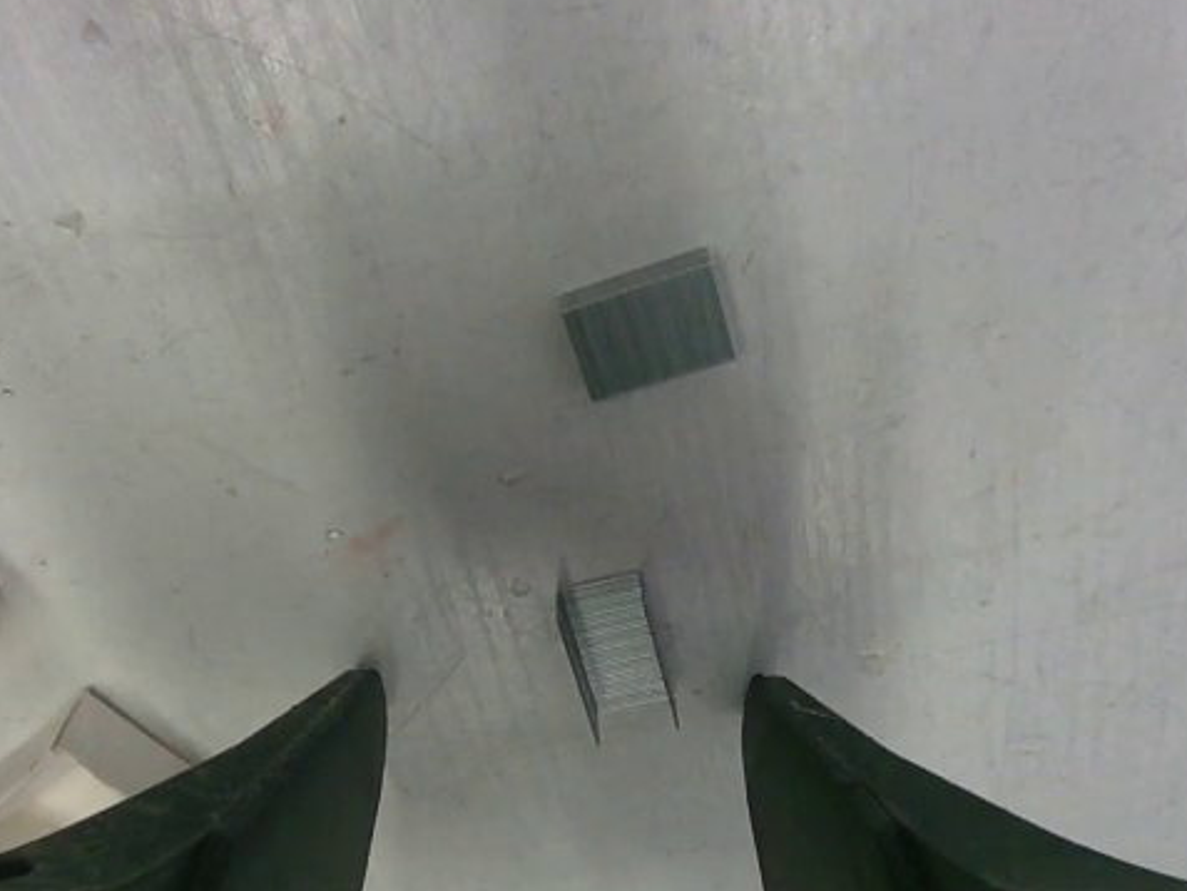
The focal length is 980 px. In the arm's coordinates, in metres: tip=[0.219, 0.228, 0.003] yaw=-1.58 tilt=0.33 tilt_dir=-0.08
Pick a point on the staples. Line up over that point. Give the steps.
Staples: pixel (618, 655)
Spot straight below the gripper: (563, 692)
Offset right in the image ≈ 0.009 m
Offset up in the image ≈ 0.006 m
Image right, in the arm's axes = (cos(yaw), sin(yaw)) = (cos(-1.58), sin(-1.58)) = (-0.009, -1.000)
Image up, in the arm's axes = (-sin(yaw), cos(yaw)) = (1.000, -0.009)
Move = offset right * image right + offset up * image up = 0.009 * (-0.009, -1.000) + 0.006 * (1.000, -0.009) = (0.006, -0.009) m
Target = tip + move = (0.219, 0.228) + (0.006, -0.009) = (0.225, 0.219) m
Length of the move = sqrt(0.006^2 + (-0.009)^2) = 0.011 m
Lined up to begin with (within 0.02 m)? 0.011 < 0.02, so yes
